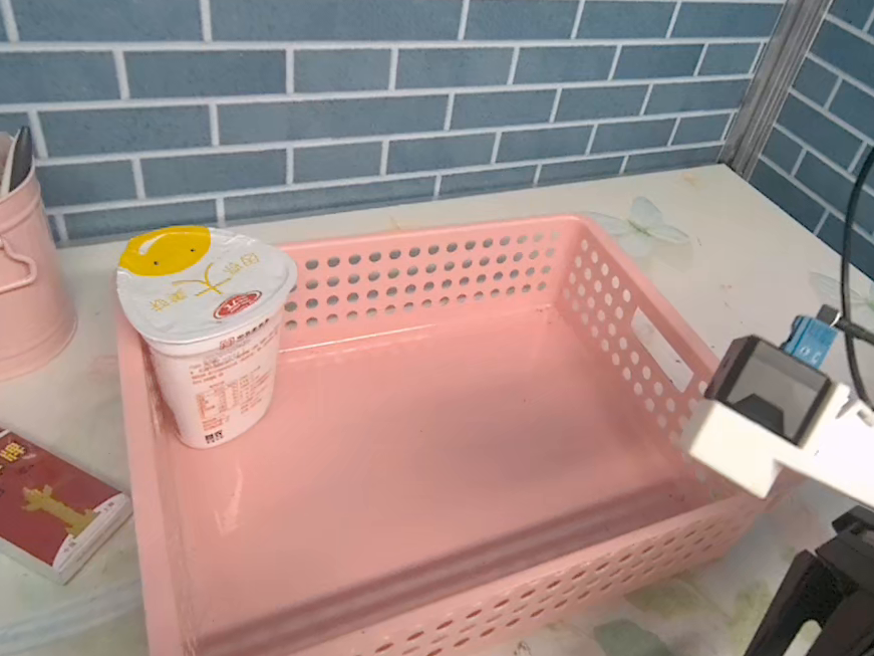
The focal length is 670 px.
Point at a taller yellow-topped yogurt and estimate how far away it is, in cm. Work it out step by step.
Pixel: (209, 335)
Edges: (129, 323), (278, 353)
Size in pixels = √((278 − 129)² + (353 − 323)²) = 152 px
Real size ≈ 7.9 cm
Depth = focal length × real size / size in pixels = 670 × 7.9 / 152 = 34.8 cm
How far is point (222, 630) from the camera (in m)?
0.338
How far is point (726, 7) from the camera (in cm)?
71.5
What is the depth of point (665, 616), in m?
0.385
